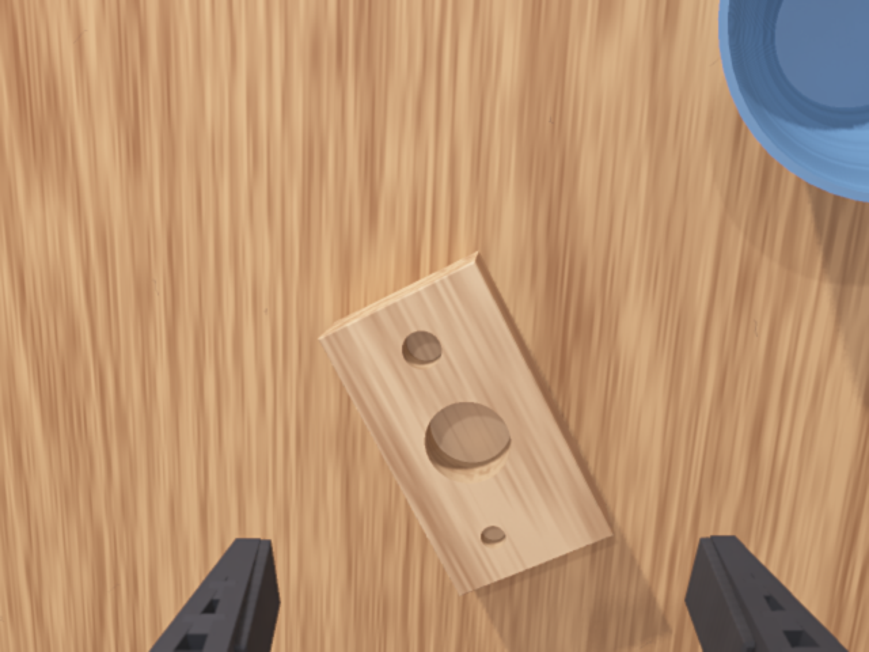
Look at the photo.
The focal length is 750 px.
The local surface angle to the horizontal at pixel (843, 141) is 58°.
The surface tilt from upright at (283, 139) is 90°.
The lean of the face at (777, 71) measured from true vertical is 34°.
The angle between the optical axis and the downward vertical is 15°.
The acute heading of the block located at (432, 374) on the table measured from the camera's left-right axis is 63°.
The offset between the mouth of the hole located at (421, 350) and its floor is 1 centimetre.
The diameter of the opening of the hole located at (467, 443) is 3 centimetres.
